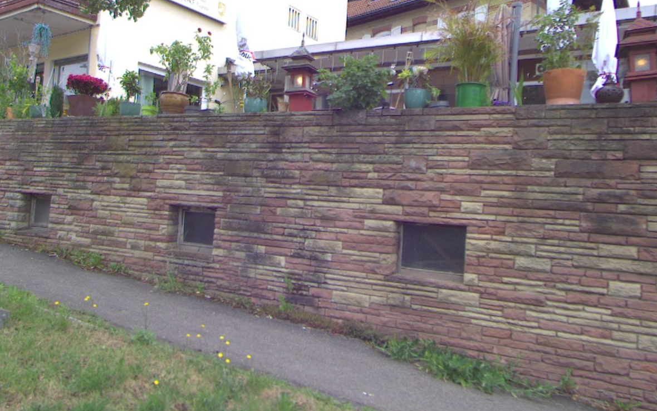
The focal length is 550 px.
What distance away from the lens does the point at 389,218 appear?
570 cm

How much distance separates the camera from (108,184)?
7.50 metres

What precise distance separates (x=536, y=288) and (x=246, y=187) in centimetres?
332

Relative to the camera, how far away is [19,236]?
823 cm

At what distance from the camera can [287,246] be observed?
20.4 ft

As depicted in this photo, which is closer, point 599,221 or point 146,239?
point 599,221

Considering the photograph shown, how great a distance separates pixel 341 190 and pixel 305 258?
0.81 meters

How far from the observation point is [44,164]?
812 cm

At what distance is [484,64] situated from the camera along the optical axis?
223 inches

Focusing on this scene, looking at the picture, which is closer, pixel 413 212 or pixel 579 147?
pixel 579 147

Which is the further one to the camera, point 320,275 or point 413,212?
point 320,275

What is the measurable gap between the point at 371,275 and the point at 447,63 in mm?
2251

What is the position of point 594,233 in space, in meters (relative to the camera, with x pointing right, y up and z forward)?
(2.30, -0.23, 4.88)

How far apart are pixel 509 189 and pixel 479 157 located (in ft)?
1.32

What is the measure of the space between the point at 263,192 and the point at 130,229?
6.95 feet

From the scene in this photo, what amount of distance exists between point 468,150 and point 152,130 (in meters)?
4.16

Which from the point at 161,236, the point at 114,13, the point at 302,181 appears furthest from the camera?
the point at 161,236

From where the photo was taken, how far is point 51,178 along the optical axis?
8.03 meters

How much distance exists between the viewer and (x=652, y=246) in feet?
15.5

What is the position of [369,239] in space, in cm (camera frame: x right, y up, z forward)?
(42, -33, 578)

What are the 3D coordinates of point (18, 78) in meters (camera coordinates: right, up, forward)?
(-5.03, 1.98, 8.62)

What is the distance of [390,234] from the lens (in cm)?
569

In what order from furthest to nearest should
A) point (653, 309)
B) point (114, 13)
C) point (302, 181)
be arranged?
point (302, 181), point (114, 13), point (653, 309)
